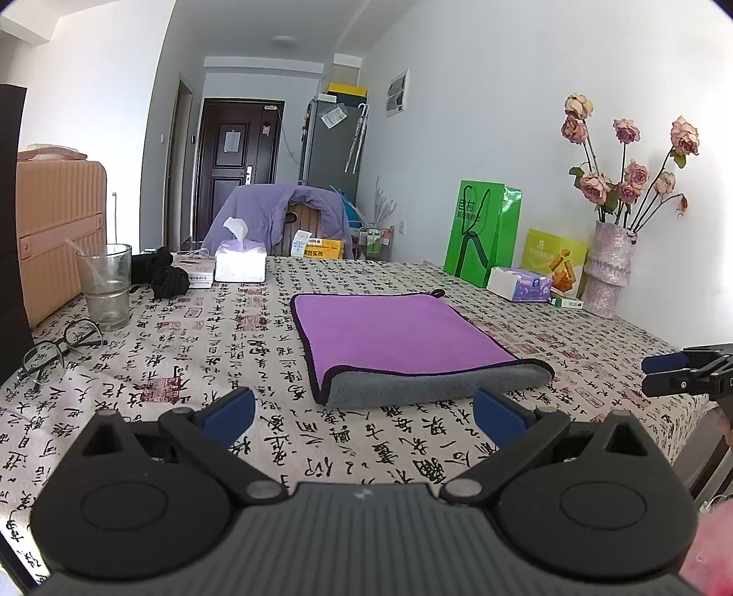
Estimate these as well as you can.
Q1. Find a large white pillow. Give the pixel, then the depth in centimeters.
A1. Not in the image

Q2. Which one is deeper in the image, point [275, 176] or the tissue box at pixel [241, 264]?
A2. point [275, 176]

Q3. Where in the image do you see a green bag, and how far from the camera (in centimeters)?
A3. [484, 232], 85.4 centimetres

Q4. Please compare the purple towel at pixel [394, 333] and point [556, 549] and say which is nearer to the camera.
A4. point [556, 549]

Q5. Estimate the camera's range to point [586, 103]. Measure in centimeters. Digits only.
A5. 61.9

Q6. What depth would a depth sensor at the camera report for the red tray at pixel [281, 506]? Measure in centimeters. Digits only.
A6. Red tray not visible

